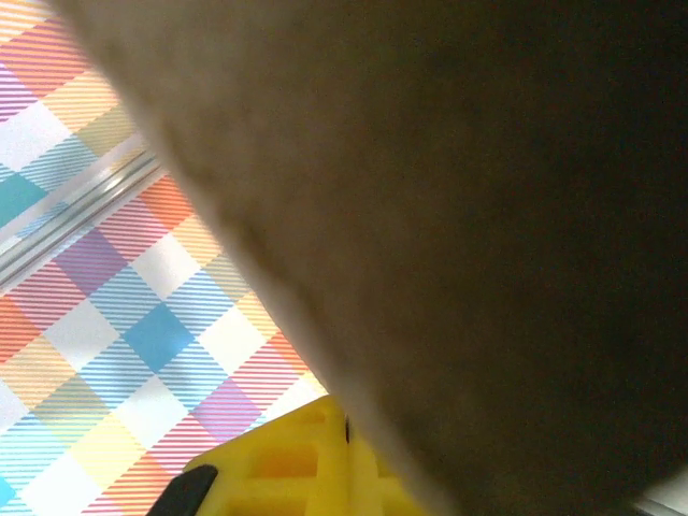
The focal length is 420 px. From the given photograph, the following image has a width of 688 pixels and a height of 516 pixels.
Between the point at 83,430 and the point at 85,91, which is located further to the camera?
the point at 83,430

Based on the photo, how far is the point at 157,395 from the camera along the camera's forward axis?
70.5 centimetres

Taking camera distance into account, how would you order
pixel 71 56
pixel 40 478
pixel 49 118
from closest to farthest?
pixel 71 56, pixel 49 118, pixel 40 478

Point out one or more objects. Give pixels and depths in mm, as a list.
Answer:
- plaid wall (109, 324): 710 mm

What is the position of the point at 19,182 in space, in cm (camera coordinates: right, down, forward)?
(-43.5, -10.6, 57.0)

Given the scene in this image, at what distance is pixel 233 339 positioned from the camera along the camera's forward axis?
739 millimetres

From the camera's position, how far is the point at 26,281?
2.291ft

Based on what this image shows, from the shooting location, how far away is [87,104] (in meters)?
0.547

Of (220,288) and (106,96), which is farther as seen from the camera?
(220,288)

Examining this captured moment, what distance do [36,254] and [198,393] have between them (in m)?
0.352

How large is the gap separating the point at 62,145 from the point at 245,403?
0.484 metres

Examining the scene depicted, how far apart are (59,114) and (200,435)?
0.525 meters

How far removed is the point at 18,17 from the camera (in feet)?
1.294

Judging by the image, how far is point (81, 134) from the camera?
58.2 centimetres

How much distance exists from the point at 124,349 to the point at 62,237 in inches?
8.49

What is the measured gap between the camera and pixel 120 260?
2.391 ft

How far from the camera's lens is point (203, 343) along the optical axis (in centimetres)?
73.0

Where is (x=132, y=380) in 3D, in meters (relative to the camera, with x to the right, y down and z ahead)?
(-0.345, 0.202, 0.702)
